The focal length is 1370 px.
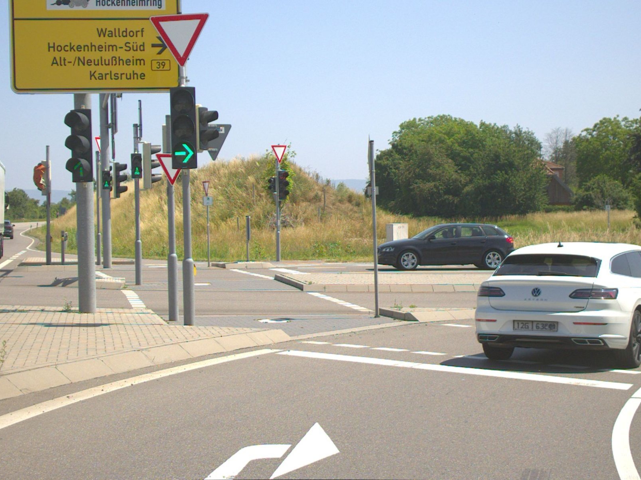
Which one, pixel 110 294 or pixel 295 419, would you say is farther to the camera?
pixel 110 294

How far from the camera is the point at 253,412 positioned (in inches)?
444

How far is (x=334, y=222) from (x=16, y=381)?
54746 mm

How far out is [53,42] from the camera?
21197 millimetres

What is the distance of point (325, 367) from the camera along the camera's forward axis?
49.4ft

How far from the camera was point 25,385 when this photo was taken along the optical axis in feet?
40.1

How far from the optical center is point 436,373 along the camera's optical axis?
48.8 feet

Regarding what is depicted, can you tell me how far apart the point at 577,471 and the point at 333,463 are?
1545mm

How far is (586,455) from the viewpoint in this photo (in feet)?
30.5

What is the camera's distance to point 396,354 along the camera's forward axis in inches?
664

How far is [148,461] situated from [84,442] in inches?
36.2

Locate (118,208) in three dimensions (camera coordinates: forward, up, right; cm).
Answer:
(4398, 101, -649)

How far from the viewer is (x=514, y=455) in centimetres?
927

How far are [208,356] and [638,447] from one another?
7268mm

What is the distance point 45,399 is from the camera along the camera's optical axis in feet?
39.0

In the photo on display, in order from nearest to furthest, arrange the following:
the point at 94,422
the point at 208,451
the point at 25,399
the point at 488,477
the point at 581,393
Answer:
the point at 488,477 → the point at 208,451 → the point at 94,422 → the point at 25,399 → the point at 581,393

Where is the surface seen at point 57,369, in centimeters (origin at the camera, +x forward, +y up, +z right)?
(1305, -123, -250)

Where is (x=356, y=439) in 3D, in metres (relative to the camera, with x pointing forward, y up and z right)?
(9.94, -1.43, 0.26)

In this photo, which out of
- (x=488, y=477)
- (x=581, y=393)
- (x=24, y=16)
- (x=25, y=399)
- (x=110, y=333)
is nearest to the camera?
(x=488, y=477)

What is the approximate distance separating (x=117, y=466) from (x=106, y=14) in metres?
13.7

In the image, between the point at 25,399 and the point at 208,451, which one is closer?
the point at 208,451

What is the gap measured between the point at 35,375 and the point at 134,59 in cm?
982

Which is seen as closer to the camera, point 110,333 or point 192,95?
point 110,333
